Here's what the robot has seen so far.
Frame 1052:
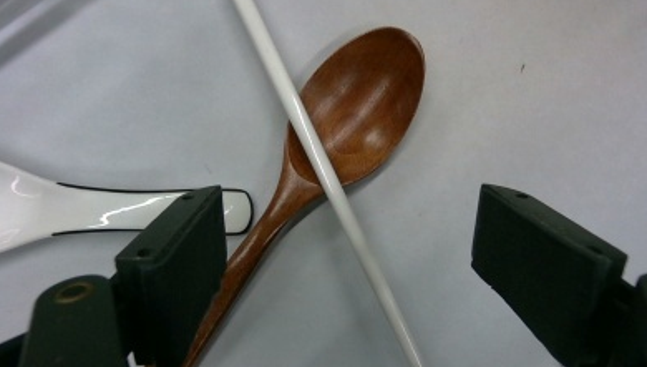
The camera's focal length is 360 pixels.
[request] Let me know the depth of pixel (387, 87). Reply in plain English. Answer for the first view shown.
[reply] Around 5.2 inches.
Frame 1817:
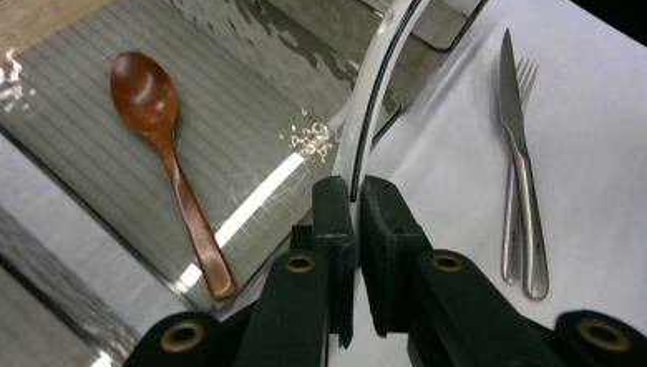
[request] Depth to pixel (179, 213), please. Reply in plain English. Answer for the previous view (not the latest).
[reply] 3.1 inches, roughly.
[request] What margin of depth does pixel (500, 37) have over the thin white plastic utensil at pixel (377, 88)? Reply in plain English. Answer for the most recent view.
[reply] 10.2 inches, approximately.
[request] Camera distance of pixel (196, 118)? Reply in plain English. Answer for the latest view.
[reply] It's roughly 10.3 inches from the lens.
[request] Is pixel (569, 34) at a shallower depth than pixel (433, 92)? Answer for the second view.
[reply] no
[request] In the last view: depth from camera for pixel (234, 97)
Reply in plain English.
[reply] It's roughly 10.8 inches from the lens.
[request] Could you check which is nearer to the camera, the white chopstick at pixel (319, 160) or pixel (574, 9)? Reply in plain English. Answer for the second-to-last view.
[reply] It looks like the white chopstick at pixel (319, 160) is nearer.
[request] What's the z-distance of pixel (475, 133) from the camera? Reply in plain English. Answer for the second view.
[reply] Close to 11.9 inches.
